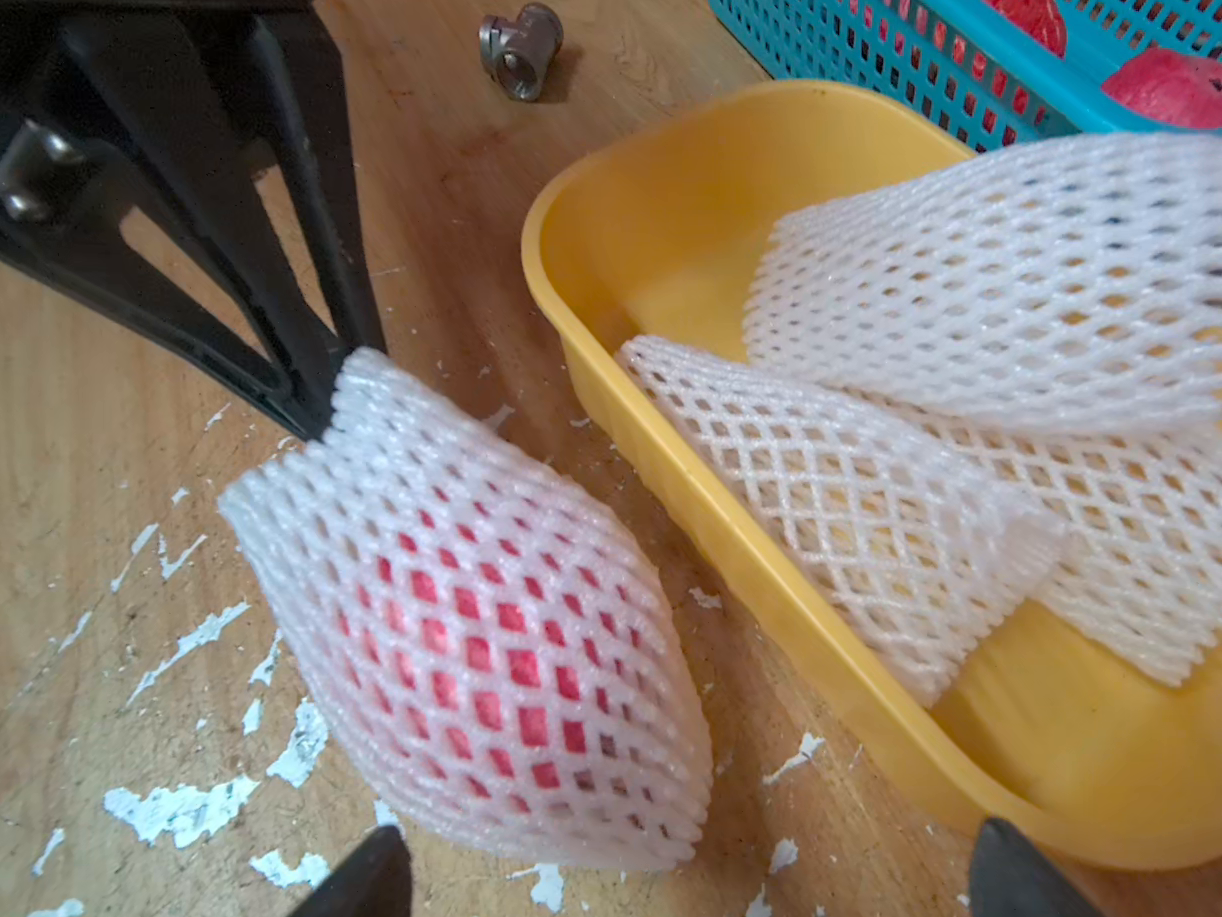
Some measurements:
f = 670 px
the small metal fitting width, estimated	1.5 inches
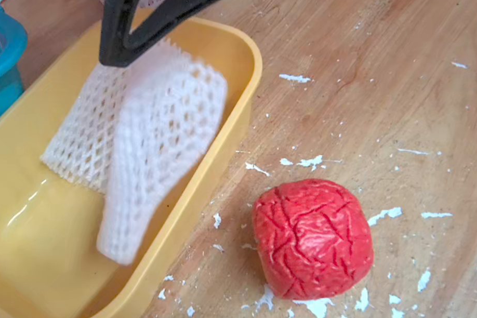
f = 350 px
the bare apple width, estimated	2.3 inches
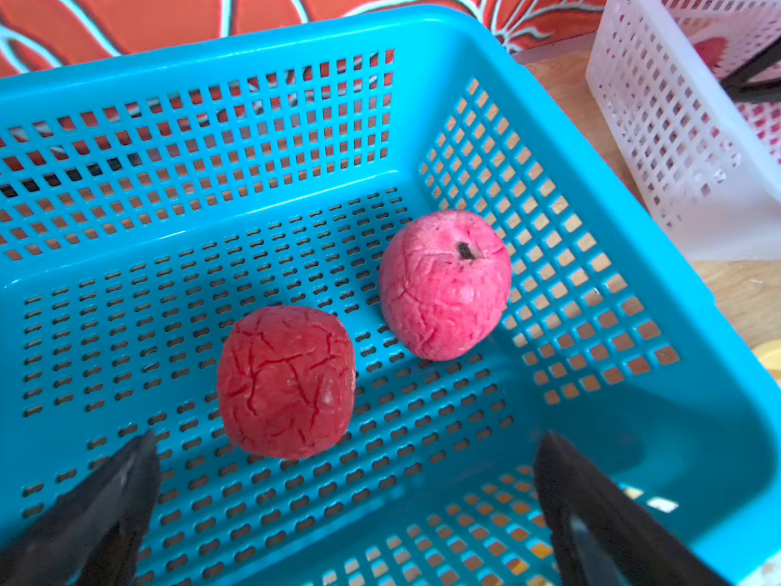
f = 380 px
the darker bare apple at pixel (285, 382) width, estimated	2.4 inches
